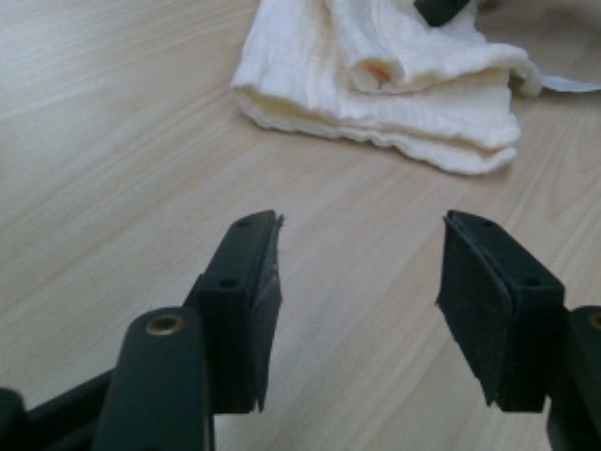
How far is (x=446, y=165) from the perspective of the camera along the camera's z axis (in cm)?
20.8

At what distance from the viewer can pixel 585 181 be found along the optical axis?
220mm

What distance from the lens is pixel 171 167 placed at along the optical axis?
0.607 ft

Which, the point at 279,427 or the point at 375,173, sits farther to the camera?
the point at 375,173

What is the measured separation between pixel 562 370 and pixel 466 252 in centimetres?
2.7

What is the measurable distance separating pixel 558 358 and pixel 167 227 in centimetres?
13.5

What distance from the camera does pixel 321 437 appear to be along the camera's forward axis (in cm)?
13.7

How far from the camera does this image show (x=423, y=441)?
14.0 centimetres

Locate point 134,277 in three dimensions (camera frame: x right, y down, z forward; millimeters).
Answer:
(-56, 18, 156)

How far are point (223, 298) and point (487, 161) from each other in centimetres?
17.7

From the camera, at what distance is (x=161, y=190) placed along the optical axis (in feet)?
0.585

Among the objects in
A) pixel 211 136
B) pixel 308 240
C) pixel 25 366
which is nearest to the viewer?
pixel 25 366

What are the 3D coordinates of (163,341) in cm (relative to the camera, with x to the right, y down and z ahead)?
(-2.0, 1.7, 6.7)

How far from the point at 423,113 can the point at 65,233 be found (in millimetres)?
163

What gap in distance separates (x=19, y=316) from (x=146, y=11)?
173 mm

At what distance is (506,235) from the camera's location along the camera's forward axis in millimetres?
89

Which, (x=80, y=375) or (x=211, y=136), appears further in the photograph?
(x=211, y=136)

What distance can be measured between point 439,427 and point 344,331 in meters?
0.043

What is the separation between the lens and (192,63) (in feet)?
0.733

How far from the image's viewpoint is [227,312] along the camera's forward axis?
0.074 metres

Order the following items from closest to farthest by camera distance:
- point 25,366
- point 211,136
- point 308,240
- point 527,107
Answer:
1. point 25,366
2. point 308,240
3. point 211,136
4. point 527,107

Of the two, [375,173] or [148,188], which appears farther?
[375,173]

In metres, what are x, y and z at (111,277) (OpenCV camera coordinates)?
(-0.064, 0.017, 0.155)
